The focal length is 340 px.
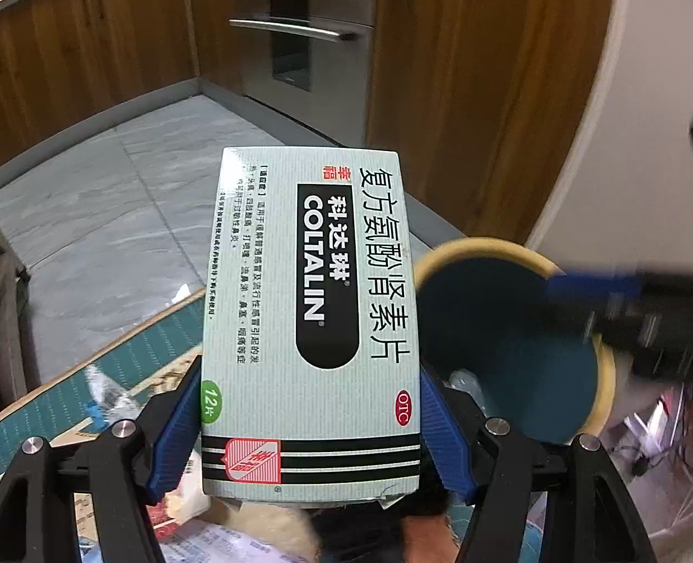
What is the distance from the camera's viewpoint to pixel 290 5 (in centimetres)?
61.4

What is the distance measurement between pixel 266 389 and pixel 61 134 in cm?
158.6

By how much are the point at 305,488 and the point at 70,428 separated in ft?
0.944

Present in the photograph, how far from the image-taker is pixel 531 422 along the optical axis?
1.238 ft

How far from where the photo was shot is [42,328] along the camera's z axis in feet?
1.661

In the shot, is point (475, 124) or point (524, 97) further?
point (475, 124)

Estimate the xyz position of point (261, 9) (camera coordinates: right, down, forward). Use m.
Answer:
(-0.214, -0.766, 0.698)

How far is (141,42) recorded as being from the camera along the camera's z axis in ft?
3.104

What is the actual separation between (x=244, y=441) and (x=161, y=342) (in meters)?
0.250

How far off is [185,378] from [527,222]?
21.90 inches

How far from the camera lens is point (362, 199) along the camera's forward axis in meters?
0.115

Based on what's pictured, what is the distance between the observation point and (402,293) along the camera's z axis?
108 millimetres

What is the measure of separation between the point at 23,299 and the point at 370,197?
2.939 ft

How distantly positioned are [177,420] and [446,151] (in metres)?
0.604

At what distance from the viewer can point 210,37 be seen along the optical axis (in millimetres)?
978

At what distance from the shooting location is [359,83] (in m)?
0.626

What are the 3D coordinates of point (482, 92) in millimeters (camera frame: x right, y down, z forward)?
(223, -294, 443)

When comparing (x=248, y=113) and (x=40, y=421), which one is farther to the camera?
(x=248, y=113)

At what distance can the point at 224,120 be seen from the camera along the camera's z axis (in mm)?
1121

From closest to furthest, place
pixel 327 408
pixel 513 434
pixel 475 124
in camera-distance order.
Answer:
pixel 513 434 < pixel 327 408 < pixel 475 124

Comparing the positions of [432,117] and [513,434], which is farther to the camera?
[432,117]

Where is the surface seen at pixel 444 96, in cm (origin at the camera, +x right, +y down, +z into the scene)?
(17.6, -31.2, 50.0)

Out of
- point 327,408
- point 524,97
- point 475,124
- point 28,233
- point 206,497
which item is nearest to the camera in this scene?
point 327,408
